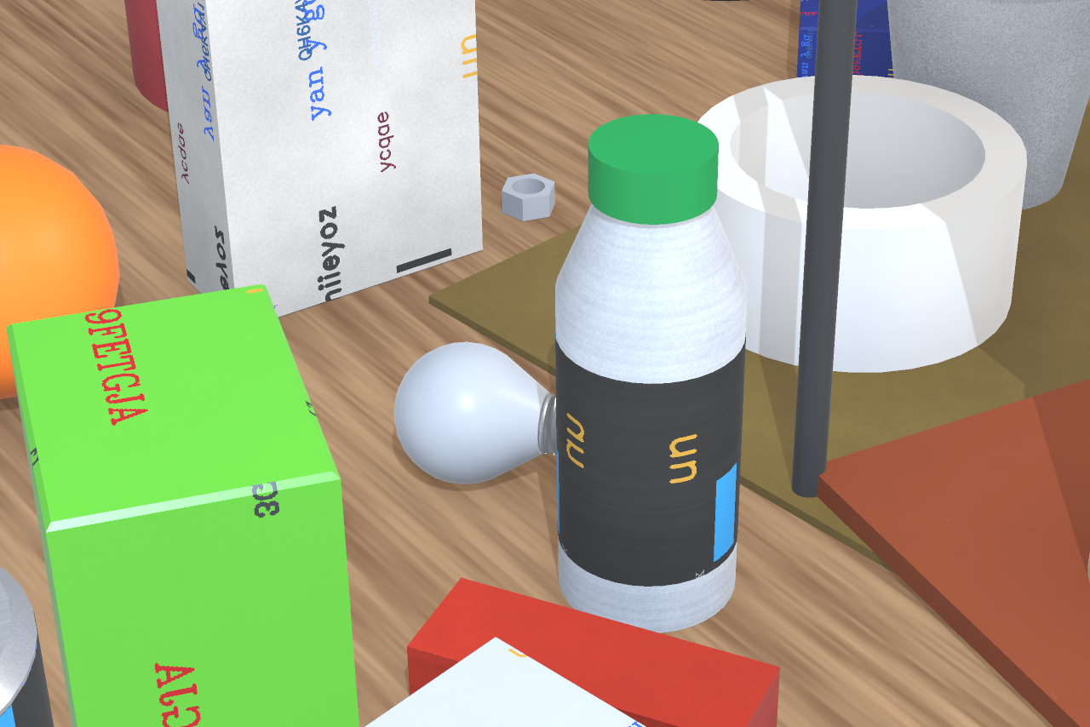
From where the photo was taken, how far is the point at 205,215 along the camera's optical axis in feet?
2.26

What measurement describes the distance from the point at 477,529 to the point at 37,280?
14.0 cm

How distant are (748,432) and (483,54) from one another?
0.27 m

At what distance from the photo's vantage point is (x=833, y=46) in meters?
0.54

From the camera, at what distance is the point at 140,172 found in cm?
78.3

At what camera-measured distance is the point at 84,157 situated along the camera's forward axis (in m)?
0.79

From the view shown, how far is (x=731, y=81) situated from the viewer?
83.8cm

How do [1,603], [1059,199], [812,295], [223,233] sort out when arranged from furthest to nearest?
1. [1059,199]
2. [223,233]
3. [812,295]
4. [1,603]

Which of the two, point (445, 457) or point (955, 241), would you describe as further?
point (955, 241)

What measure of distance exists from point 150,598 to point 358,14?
1.356 ft

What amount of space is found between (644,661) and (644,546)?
1.36 inches

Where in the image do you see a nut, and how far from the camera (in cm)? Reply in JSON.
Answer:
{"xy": [528, 197], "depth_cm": 74.7}

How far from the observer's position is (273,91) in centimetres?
66.1

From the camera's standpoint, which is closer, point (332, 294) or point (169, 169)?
point (332, 294)

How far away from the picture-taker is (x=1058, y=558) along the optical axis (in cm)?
57.9

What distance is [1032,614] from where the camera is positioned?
22.06 inches

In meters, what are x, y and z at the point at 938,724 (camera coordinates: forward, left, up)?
(0.541, -0.094, -0.086)

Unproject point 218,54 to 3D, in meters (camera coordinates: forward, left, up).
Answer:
(0.645, 0.093, 0.088)
